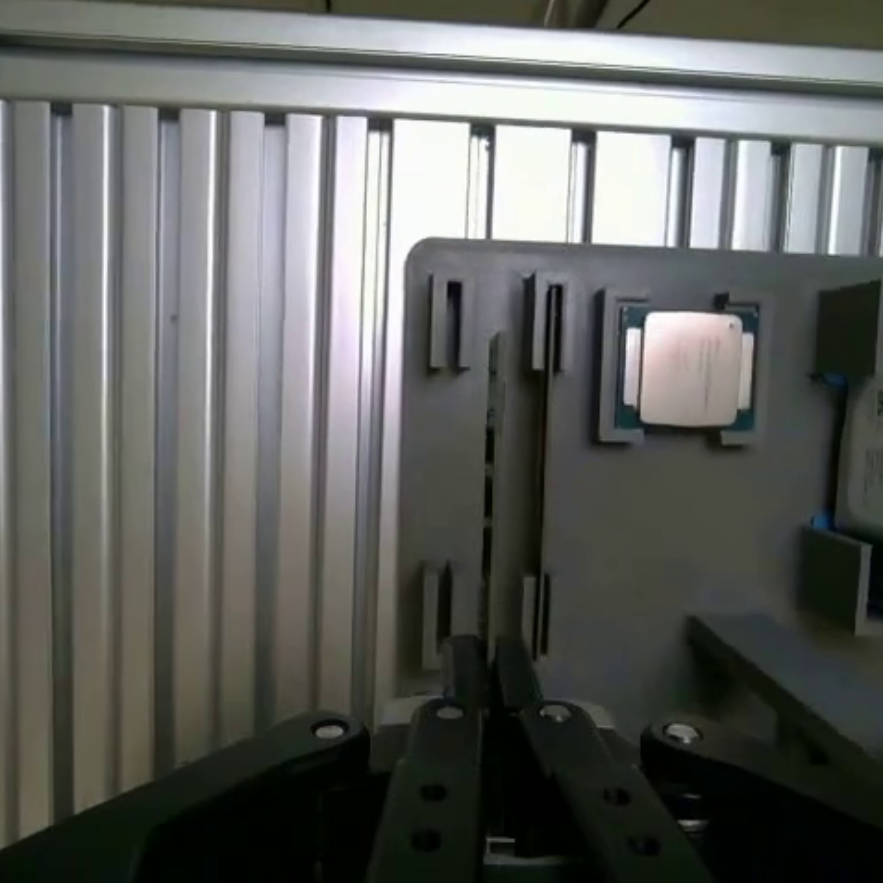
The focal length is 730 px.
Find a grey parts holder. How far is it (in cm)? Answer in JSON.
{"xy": [580, 541], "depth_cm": 28.2}
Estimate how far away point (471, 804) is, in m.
0.083
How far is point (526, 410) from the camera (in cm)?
27.8
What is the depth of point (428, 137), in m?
0.279
